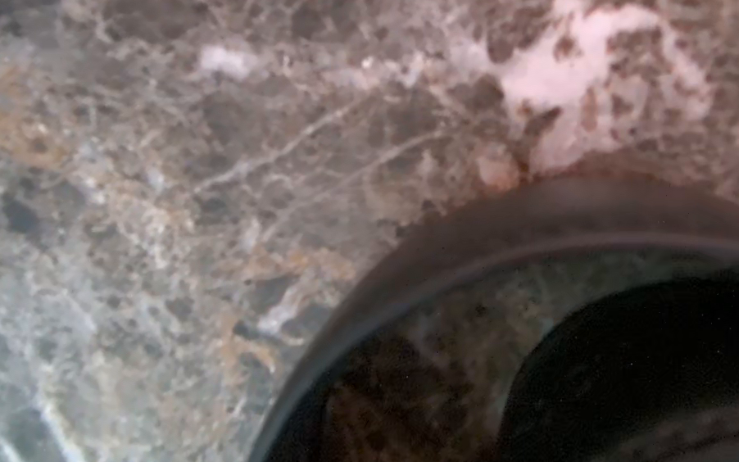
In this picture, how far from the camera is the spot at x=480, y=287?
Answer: 3.6 inches
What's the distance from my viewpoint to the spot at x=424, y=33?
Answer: 3.4 inches
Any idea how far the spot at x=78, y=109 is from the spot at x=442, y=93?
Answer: 2.4 inches
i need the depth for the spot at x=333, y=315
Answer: 3.7 inches
